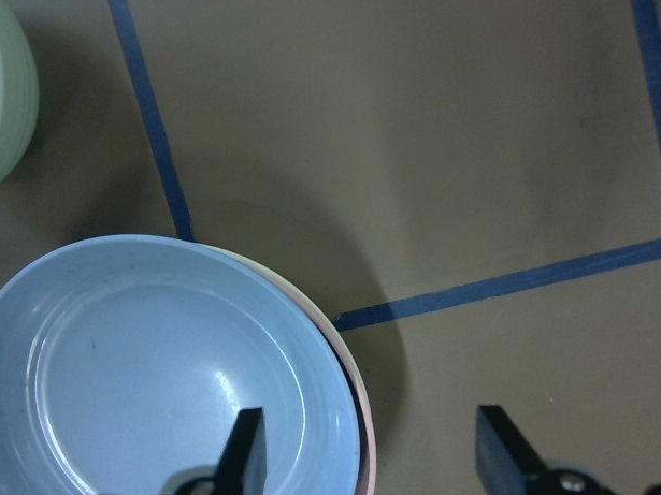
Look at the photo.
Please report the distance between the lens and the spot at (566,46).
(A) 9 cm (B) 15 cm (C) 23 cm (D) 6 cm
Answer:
(C)
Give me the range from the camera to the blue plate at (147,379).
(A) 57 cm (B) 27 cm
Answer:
(B)
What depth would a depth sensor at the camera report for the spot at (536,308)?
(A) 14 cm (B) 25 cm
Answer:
(B)
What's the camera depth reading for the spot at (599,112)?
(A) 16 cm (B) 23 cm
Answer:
(B)
